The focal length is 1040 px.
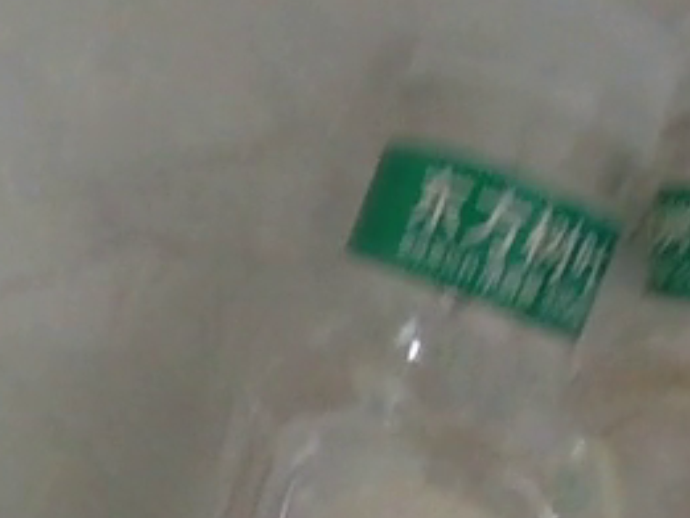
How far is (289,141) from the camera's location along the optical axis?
0.625ft

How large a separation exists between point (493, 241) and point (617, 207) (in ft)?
0.075

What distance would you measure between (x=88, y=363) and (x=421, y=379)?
0.068 m

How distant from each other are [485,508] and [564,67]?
2.49 inches

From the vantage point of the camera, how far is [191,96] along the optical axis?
18.8cm

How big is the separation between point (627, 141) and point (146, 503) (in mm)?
105

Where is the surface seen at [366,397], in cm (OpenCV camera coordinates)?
(0.3, 2.0, 14.7)

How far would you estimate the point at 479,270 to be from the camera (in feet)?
0.484

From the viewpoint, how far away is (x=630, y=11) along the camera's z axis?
0.657 ft

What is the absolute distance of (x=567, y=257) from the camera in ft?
0.493

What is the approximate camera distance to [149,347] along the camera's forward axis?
0.188 m

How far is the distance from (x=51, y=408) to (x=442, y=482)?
8.1cm

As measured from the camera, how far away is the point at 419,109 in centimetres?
15.9

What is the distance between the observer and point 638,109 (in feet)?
0.514

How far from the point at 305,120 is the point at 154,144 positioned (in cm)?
2.7

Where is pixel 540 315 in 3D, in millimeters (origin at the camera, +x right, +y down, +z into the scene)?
(28, 8, 150)

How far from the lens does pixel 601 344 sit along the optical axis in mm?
190

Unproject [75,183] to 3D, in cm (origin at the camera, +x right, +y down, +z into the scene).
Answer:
(-4.7, -1.3, 18.5)
